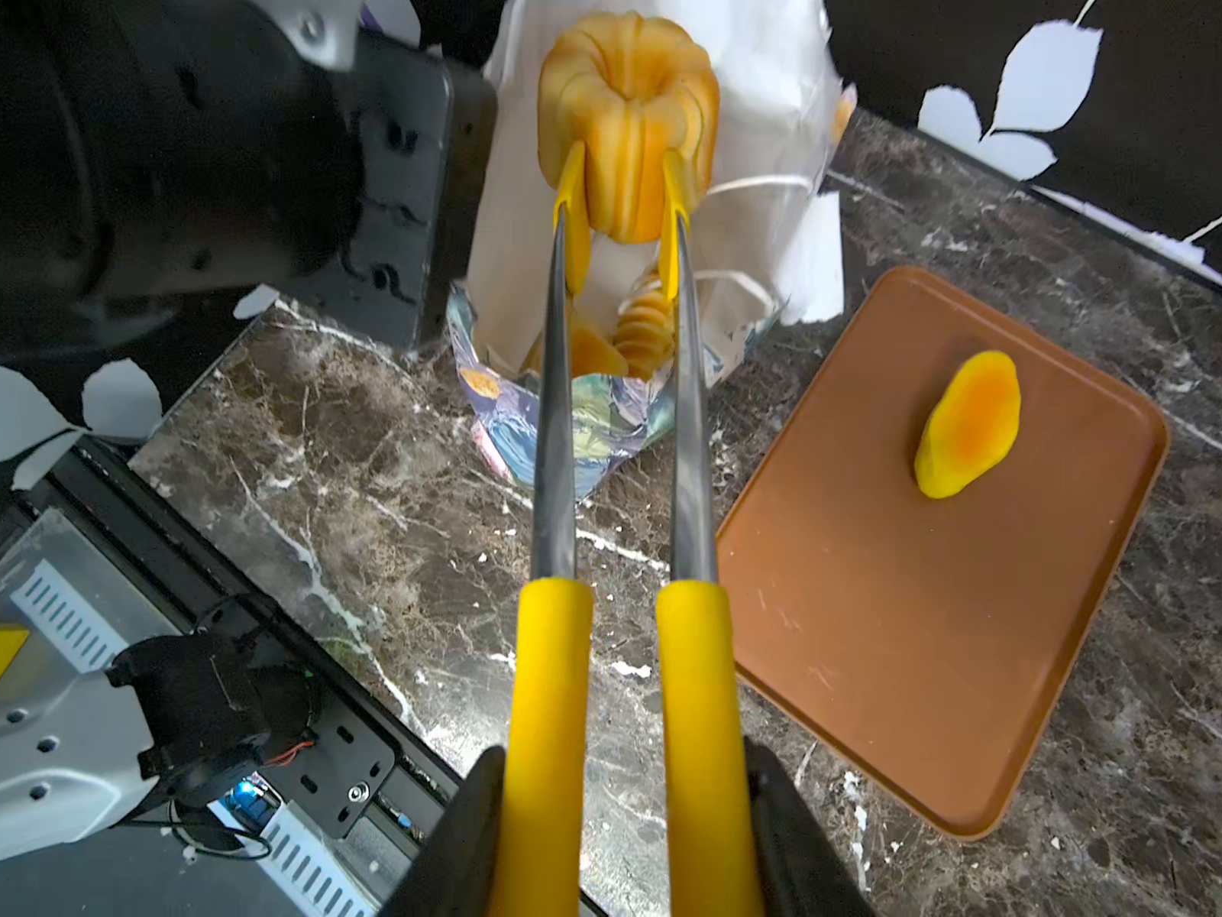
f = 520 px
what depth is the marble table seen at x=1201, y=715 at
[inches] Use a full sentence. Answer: The marble table seen at x=1201, y=715 lies at roughly 15.3 in from the camera.
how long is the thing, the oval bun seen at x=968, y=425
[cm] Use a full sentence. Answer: The true length of the oval bun seen at x=968, y=425, not its pixel size, is 12.3 cm.
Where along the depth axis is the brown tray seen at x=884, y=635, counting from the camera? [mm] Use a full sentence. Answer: In camera coordinates, the brown tray seen at x=884, y=635 has a depth of 408 mm.
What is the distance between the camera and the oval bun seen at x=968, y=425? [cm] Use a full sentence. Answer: Relative to the camera, the oval bun seen at x=968, y=425 sits at a depth of 40.6 cm.
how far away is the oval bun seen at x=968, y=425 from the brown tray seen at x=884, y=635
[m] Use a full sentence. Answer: The 3D distance between the brown tray seen at x=884, y=635 and the oval bun seen at x=968, y=425 comes to 0.168 m.
